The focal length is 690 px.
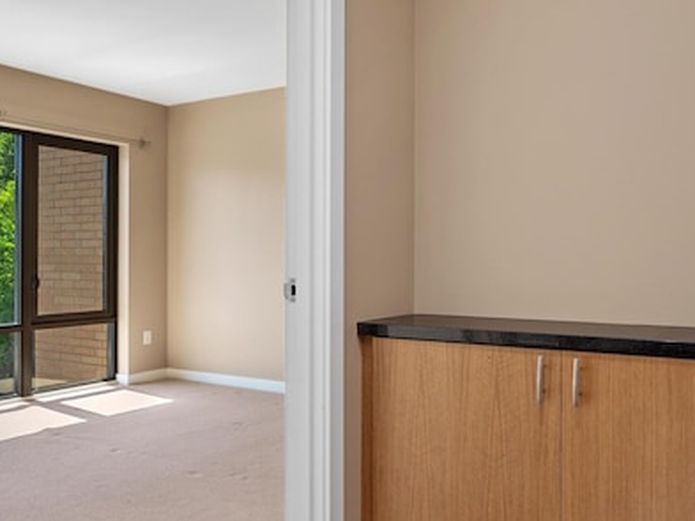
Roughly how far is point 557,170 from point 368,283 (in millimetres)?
659

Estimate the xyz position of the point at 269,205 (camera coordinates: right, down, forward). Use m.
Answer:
(-0.63, -0.44, 5.84)

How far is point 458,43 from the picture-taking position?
2233 mm

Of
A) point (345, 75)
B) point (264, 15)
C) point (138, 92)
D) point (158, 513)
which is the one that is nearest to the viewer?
point (345, 75)

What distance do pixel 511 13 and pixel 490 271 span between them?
79 centimetres

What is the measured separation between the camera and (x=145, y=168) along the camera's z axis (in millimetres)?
6336

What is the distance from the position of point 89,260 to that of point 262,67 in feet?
7.52

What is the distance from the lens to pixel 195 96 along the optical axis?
6115 millimetres

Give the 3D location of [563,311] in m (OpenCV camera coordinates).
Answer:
(0.65, 0.15, 2.02)

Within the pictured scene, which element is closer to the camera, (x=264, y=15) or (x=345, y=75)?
(x=345, y=75)

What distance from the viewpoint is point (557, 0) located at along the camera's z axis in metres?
2.06

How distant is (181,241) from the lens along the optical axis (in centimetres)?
644

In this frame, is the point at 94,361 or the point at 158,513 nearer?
the point at 158,513

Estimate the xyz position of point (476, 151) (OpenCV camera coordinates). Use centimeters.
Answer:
(41, -34, 219)

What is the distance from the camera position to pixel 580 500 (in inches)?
63.1

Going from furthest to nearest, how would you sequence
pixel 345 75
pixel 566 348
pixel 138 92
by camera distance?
pixel 138 92
pixel 345 75
pixel 566 348

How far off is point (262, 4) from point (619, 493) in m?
3.29

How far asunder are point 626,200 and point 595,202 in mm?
90

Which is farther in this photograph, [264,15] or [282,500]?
[264,15]

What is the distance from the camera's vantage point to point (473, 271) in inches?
86.1

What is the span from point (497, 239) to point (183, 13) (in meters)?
2.76

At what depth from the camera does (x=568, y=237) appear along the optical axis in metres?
2.01

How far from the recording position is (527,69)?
2104 millimetres
